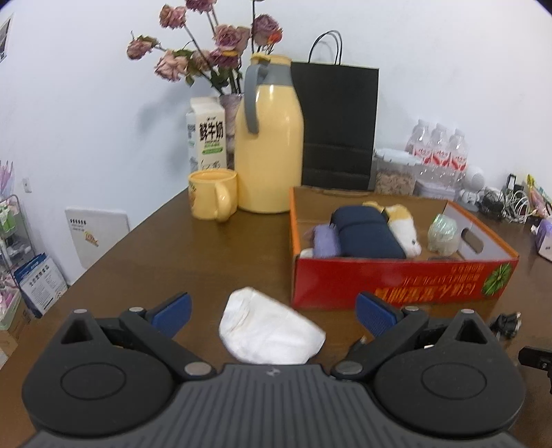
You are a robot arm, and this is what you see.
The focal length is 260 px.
(1) Tell me which of the point at 335,217 and the point at 300,200 sits nearer to the lens.
Solution: point at 335,217
(2) Quick one: depth of the point at 330,281? Answer in mm. A rough figure will do. Leave out the unit.
Solution: 249
(3) Find the depth of the point at 263,301. Answer in mm. A rough figure will do. Leave out the unit.
Solution: 270
(4) Guess how far the point at 175,225 is from the lens. Answer in mm. A rough figure will do. Leave out the unit.
Solution: 451
(5) Find the distance between the point at 119,104 and the camera. Answer in mm. A rough figure will do. Leave out the unit.
Solution: 688
(6) From this vantage point, how far off is the point at 242,142? Answer in mm. A rough figure will do. Leave out the unit.
Solution: 461
(7) Can you estimate how far the point at 300,200 is from the point at 119,104? Answer in mm. A rough figure will do. Leave out the unit.
Solution: 733
